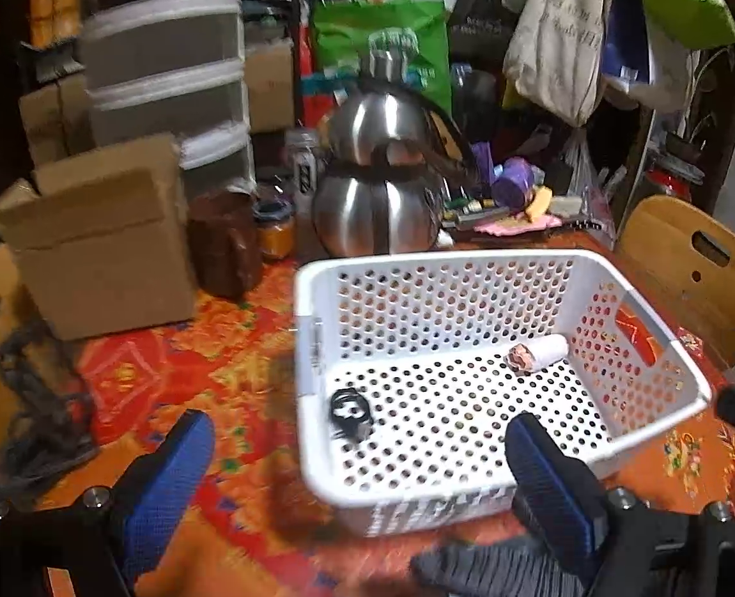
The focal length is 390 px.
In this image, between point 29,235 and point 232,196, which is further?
point 232,196

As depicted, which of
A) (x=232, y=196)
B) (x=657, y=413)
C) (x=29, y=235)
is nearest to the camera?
(x=657, y=413)

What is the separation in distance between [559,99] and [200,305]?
2.689 feet

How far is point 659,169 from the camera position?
64.25 inches

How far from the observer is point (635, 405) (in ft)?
0.961

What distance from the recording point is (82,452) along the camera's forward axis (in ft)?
0.901

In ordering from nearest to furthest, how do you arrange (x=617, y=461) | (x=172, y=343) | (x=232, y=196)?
(x=617, y=461) < (x=172, y=343) < (x=232, y=196)

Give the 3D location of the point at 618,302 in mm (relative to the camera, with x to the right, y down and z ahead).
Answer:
(243, 3, 324)

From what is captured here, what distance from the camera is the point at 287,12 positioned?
73.9 centimetres

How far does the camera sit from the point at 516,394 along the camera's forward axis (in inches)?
14.04

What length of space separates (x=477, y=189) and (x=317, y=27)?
0.698 metres

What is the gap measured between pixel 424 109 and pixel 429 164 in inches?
2.74

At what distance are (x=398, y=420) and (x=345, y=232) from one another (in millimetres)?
221

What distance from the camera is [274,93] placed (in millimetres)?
823

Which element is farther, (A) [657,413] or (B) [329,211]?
(B) [329,211]

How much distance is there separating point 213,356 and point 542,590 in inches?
14.70

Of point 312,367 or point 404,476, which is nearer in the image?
point 312,367

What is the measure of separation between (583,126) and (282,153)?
76.3cm

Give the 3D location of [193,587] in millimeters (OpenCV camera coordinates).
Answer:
(-128, 215, 213)

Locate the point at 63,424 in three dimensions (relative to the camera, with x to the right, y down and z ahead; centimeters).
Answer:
(-27.9, 11.5, 26.7)

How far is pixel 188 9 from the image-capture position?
13.31 inches

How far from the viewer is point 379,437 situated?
322 mm

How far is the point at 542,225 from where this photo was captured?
1.916ft
